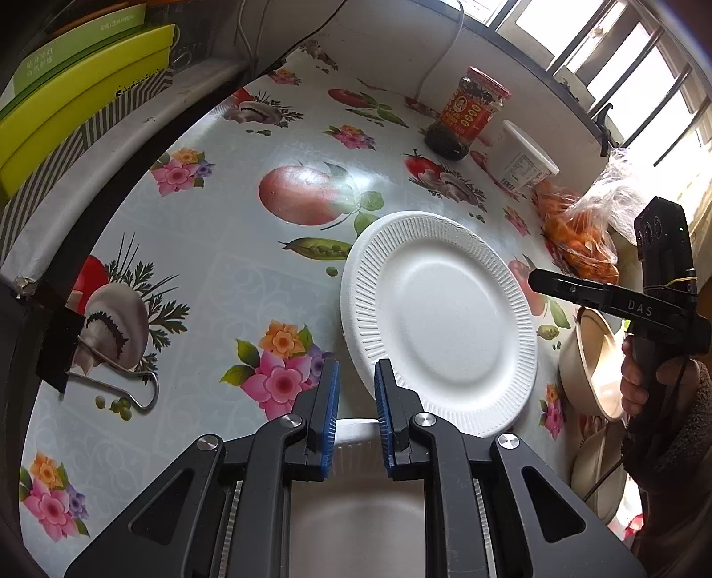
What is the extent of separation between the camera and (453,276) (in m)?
0.209

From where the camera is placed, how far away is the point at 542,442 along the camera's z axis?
0.177 m

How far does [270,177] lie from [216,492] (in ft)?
0.688

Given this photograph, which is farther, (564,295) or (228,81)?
(228,81)

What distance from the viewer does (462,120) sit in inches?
10.81

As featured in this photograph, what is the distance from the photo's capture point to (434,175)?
28.9 centimetres

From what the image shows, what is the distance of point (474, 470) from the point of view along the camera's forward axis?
6.4 cm

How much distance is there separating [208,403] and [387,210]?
197 millimetres

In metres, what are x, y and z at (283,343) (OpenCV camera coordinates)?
(-0.039, 0.025, 0.147)

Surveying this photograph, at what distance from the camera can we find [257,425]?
123 millimetres

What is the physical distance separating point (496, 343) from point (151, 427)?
245mm

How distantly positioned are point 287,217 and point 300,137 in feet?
0.377

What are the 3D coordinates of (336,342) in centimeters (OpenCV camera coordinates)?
(-1.0, 2.5, 15.8)

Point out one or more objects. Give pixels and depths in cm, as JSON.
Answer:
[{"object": "white foam plate", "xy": [440, 320], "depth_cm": 19.2}]

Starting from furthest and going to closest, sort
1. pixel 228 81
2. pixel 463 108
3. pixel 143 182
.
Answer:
pixel 228 81, pixel 463 108, pixel 143 182

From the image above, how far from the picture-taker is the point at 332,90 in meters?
0.327

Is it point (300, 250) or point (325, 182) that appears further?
point (325, 182)

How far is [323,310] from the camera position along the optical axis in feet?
0.539
